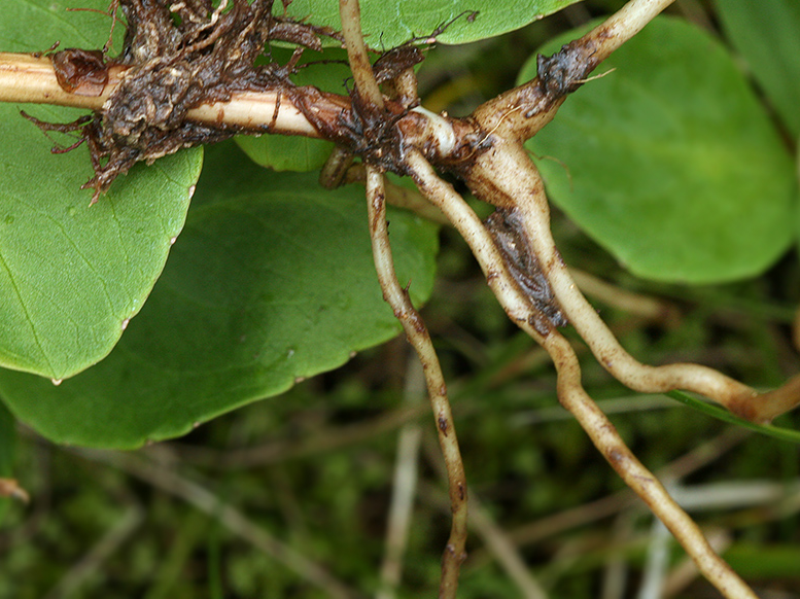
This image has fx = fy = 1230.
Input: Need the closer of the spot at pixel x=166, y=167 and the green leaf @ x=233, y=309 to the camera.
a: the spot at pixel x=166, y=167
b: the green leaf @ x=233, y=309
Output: a
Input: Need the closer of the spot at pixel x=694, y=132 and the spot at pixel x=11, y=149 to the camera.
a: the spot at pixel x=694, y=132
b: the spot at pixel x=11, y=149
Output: b
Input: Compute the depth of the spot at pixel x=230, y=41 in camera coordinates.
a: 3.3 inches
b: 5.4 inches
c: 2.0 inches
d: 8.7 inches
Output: b
